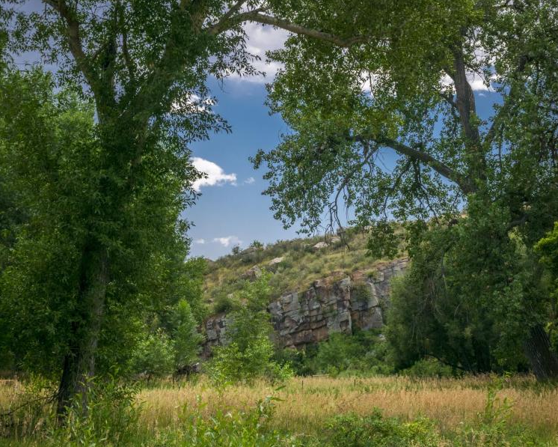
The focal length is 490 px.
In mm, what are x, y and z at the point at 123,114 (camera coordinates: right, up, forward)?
(-3169, 2229, 10061)

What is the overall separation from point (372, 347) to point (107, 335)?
3339 centimetres

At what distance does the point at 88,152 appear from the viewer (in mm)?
9905

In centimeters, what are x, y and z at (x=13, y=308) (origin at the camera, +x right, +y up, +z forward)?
(-510, -163, 948)

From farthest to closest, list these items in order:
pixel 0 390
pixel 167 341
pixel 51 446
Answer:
1. pixel 167 341
2. pixel 0 390
3. pixel 51 446

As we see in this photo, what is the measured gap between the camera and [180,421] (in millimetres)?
10144

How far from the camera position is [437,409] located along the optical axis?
38.3 feet

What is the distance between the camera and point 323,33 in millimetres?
11622

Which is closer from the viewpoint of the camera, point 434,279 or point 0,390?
point 0,390

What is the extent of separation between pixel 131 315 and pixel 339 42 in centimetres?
800

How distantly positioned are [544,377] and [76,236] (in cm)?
1474

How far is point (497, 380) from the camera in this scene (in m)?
11.0

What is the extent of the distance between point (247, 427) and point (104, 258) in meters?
4.65

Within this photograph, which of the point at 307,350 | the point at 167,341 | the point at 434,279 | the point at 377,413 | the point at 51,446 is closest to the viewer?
the point at 51,446

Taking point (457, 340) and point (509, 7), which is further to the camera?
point (457, 340)

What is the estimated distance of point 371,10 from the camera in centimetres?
1141

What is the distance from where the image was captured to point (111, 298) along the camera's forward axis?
10.7m

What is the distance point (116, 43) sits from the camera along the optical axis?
36.2ft

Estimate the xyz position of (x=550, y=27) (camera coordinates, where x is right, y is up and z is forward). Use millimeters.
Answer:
(9285, 6710, 16870)

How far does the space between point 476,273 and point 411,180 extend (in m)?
5.74

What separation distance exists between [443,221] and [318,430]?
1067 centimetres

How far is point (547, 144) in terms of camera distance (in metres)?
16.1
